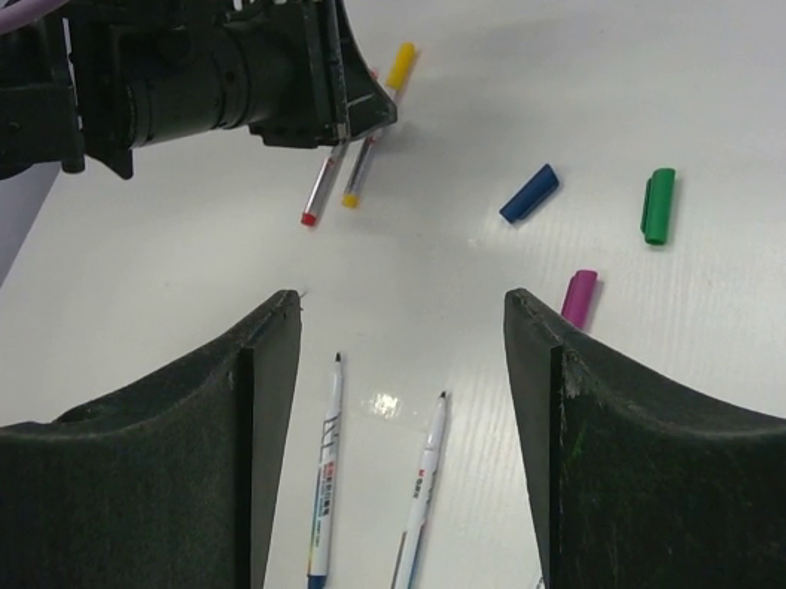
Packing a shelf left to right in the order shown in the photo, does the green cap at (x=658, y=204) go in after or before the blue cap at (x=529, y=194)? after
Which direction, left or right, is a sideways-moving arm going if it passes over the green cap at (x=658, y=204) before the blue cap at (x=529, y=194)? left
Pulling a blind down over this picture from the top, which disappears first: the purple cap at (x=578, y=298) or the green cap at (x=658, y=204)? the green cap
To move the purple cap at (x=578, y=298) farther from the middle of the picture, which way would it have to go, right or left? right
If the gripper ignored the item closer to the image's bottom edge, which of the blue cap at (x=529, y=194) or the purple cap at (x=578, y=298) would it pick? the blue cap
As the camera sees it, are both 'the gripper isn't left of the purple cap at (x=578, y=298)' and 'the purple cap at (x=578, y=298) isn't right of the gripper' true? no
